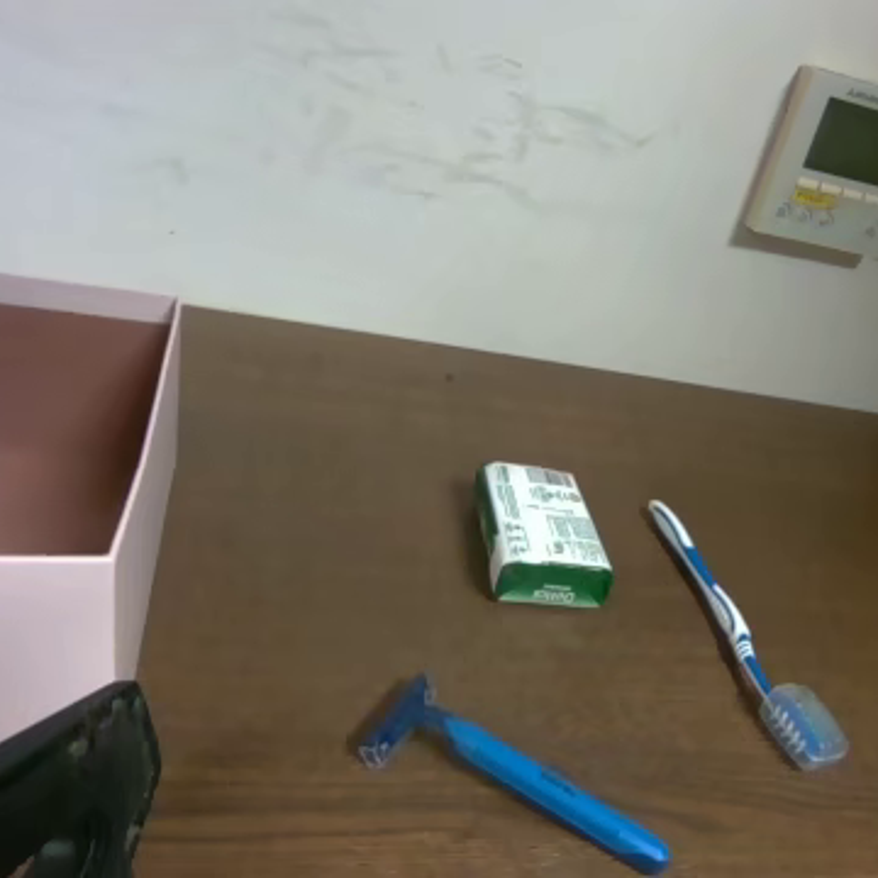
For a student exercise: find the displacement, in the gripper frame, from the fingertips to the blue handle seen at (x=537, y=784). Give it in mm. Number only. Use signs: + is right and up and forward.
[+0, -160, +134]

